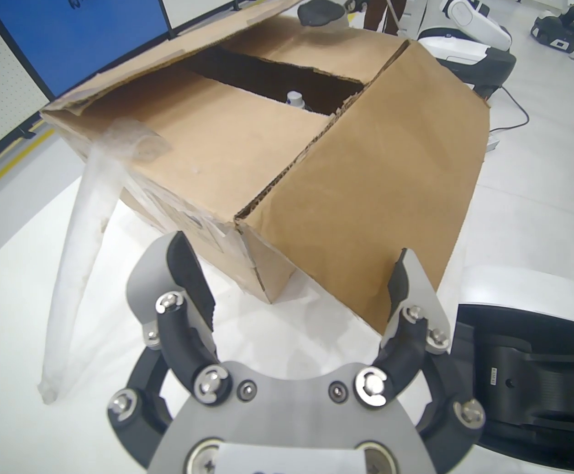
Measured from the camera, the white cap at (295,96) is 240 millimeters away.
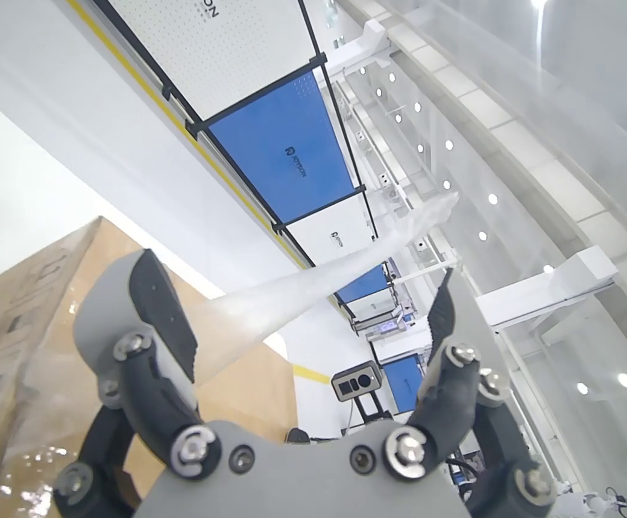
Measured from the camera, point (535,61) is 5267 millimeters away.
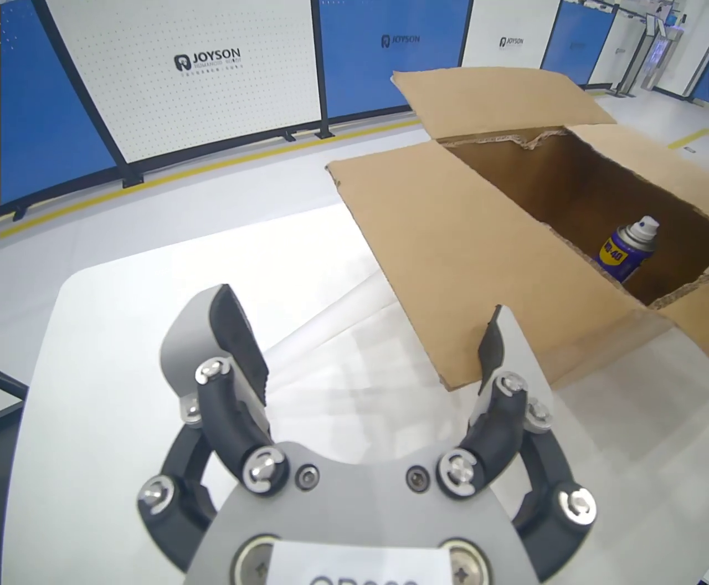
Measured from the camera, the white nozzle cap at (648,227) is 247 millimeters away.
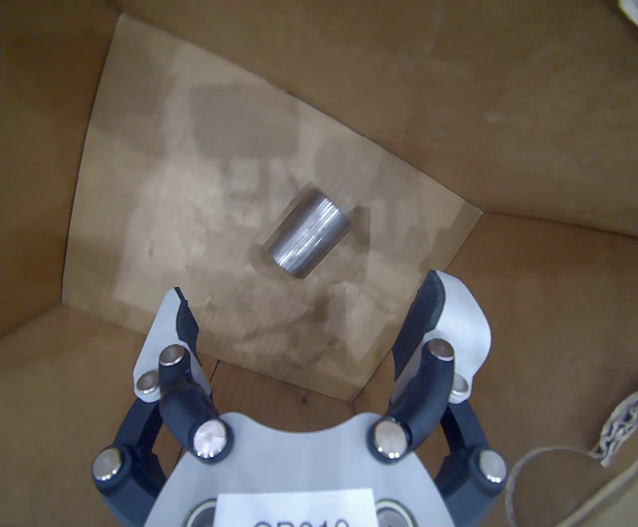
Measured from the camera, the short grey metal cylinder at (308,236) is 171 millimeters away.
